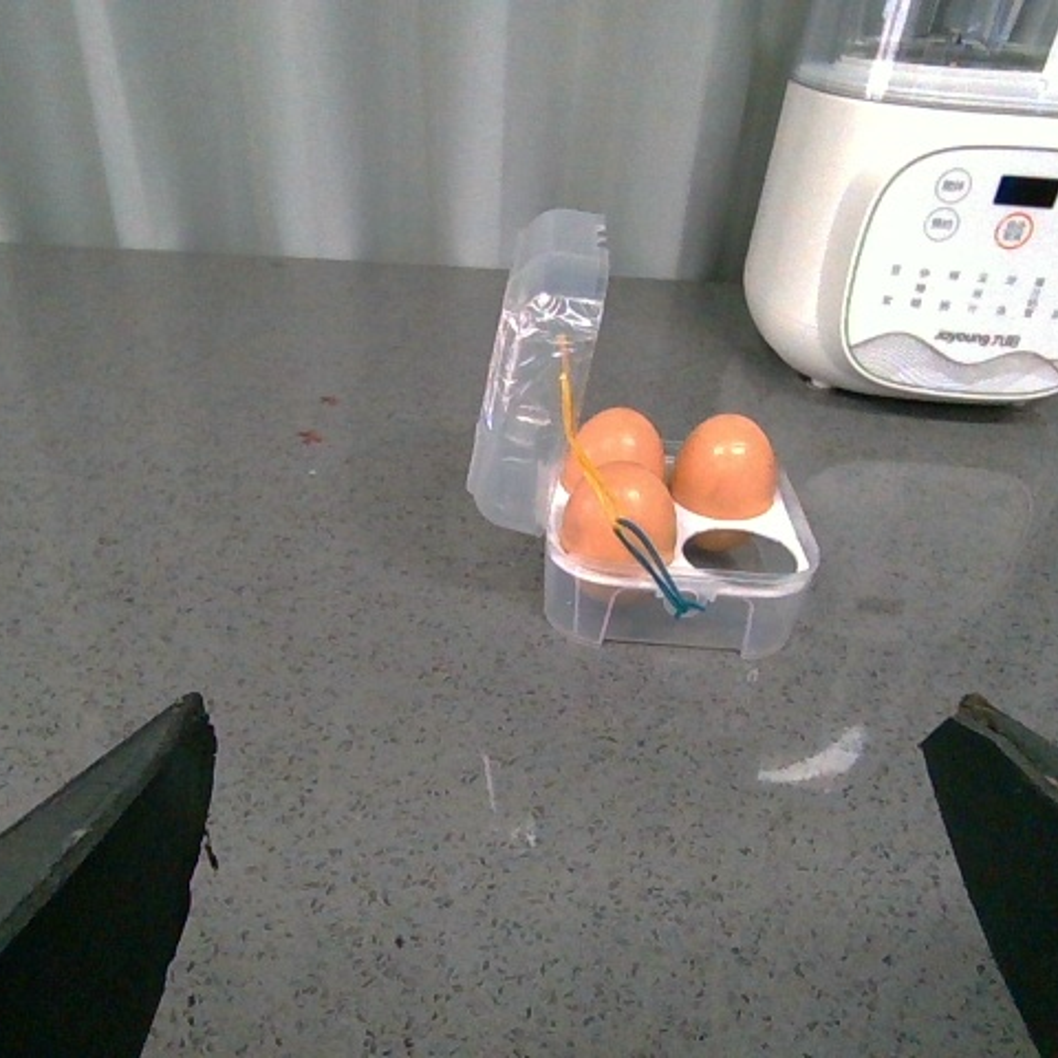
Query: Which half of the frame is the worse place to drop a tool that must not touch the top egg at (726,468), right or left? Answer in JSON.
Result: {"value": "right"}
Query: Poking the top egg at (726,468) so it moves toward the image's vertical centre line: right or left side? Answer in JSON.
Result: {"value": "right"}
